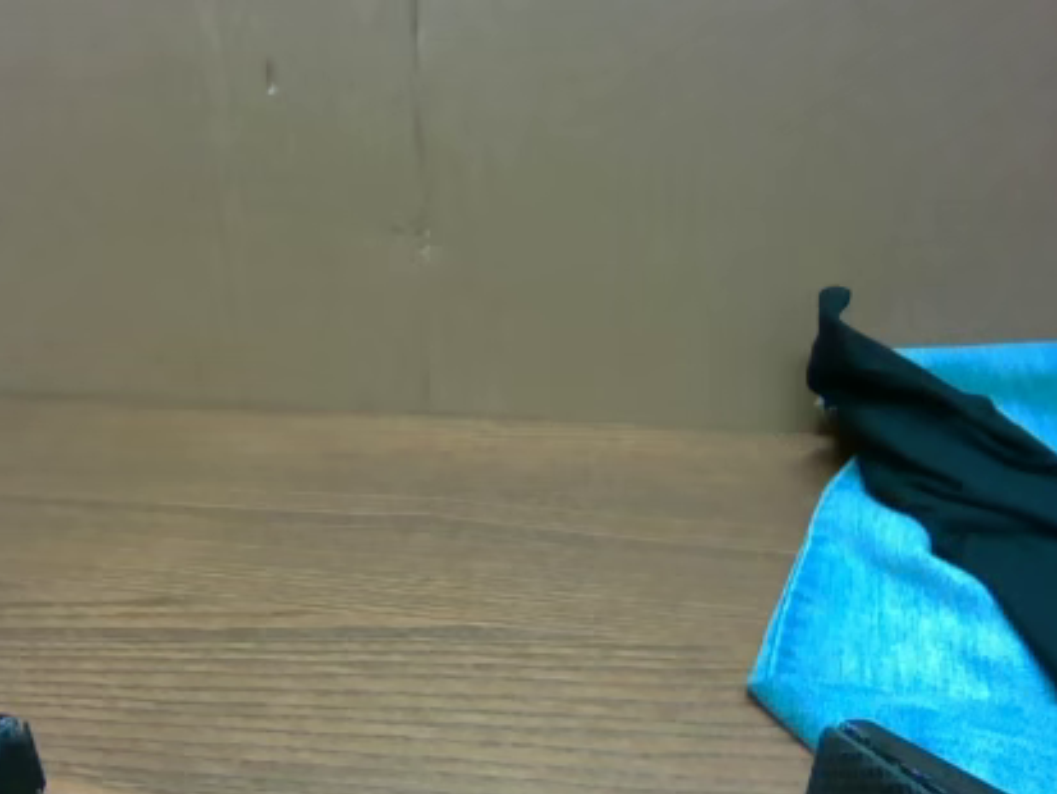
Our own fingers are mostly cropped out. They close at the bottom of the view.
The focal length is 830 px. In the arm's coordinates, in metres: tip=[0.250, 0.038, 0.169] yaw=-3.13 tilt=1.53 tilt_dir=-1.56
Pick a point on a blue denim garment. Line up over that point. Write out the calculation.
Blue denim garment: at (894, 651)
Where the gripper would land: below the image
Error right in the image ~ 0.211 m
Error up in the image ~ 0.227 m
Image right, in the arm's axes = (cos(yaw), sin(yaw)) = (cos(-3.13), sin(-3.13)) = (-1.000, -0.012)
Image up, in the arm's axes = (-sin(yaw), cos(yaw)) = (0.012, -1.000)
Move = error right * image right + error up * image up = 0.211 * (-1.000, -0.012) + 0.227 * (0.012, -1.000) = (-0.208, -0.230) m
Target = tip + move = (0.250, 0.038) + (-0.208, -0.230) = (0.042, -0.192) m
Length of the move = sqrt((-0.208)**2 + (-0.230)**2) = 0.310 m
Lined up before the move (within 0.02 m)? 0.310 >= 0.02, so no
